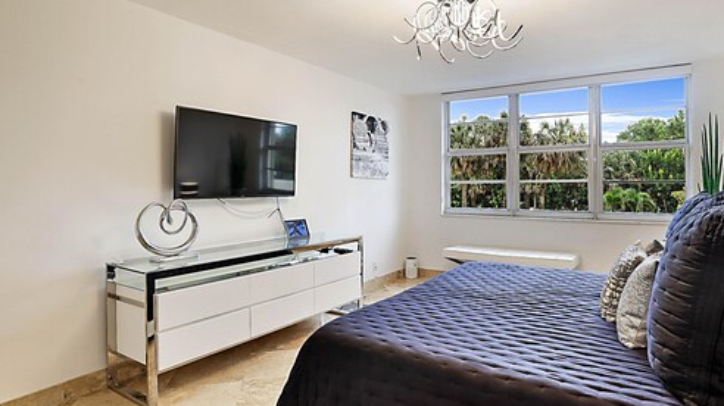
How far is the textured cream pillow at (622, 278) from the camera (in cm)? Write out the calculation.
Edges: (655, 239), (602, 318)
True size ≈ 44.2 cm
Size in the image = √((655 - 602)² + (318 - 239)²) = 95 px
Focal length ≈ 420 px
Depth = focal length × true size / size in the image = 420 × 44.2 / 95 = 195.4 cm
